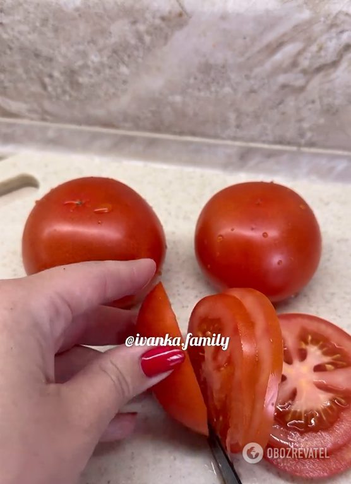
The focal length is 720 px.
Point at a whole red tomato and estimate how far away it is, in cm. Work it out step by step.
Position in the image: (91, 228)
Edge pixels: (24, 228), (162, 228)
Apparent size = 162 - 24 = 138 px
True size ~ 7.1 cm
Depth = focal length * true size / apparent size = 720 * 7.1 / 138 = 37.0 cm
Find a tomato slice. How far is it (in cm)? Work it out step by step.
Position in the image: (226, 365)
Edge pixels: (217, 295), (236, 451)
Apparent size = sqrt((236 - 217)**2 + (451 - 295)**2) = 157 px
True size ~ 6.9 cm
Depth = focal length * true size / apparent size = 720 * 6.9 / 157 = 31.6 cm
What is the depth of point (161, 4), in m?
0.40
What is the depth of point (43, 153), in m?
0.49
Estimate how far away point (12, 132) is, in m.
0.49
